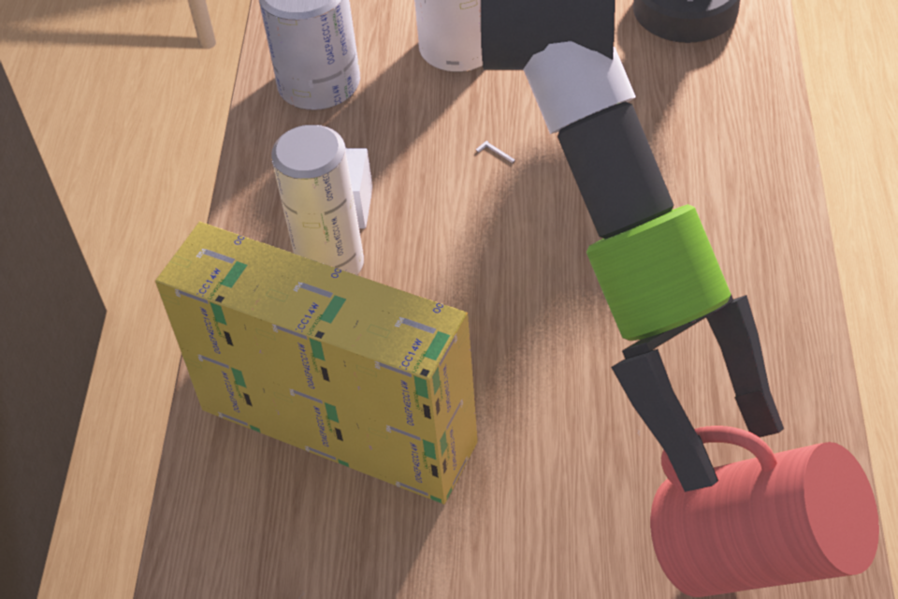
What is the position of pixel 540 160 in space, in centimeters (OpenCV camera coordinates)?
(7.6, -11.6, 113.3)

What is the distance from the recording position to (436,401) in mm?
844

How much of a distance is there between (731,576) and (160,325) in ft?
3.977

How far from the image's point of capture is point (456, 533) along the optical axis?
3.034ft

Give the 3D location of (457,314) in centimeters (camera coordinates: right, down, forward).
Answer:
(0.6, 0.9, 84.5)

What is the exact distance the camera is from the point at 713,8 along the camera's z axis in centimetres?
118.4

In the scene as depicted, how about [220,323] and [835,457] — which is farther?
[220,323]

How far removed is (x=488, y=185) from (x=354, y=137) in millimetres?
131

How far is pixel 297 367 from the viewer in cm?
87.9

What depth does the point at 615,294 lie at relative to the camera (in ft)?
2.681

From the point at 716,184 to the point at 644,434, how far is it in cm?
25.0

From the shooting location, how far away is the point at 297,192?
970 millimetres

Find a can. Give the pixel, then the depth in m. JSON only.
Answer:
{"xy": [318, 197], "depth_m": 0.974}

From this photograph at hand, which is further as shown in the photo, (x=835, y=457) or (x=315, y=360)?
(x=315, y=360)

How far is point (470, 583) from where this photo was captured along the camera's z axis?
2.957 feet

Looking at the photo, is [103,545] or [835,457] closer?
[835,457]

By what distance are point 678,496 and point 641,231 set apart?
0.568 ft

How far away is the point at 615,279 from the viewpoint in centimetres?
81.2
